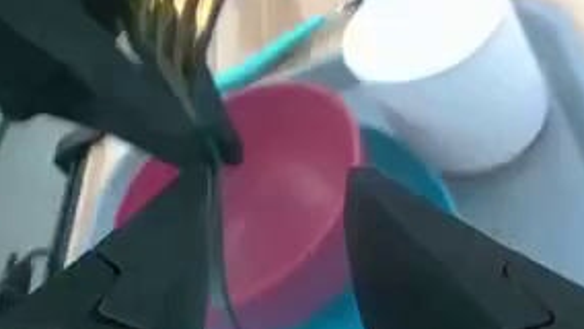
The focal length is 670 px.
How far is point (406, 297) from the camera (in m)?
0.080
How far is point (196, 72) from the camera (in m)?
0.160
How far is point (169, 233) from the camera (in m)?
0.079
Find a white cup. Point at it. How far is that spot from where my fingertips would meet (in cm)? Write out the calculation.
Where the fingertips would meet: at (279, 191), depth ≈ 10.9 cm
White cup: at (439, 83), depth ≈ 31.5 cm
Forward = object depth - fingertip depth = 31.5 - 10.9 = 20.6 cm
Right of the fingertips ≈ 9.5 cm
Down from the fingertips ≈ -1.6 cm
Distance = √(forward² + right² + down²) = √(20.6² + 9.5² + (-1.6)²) = 22.7 cm
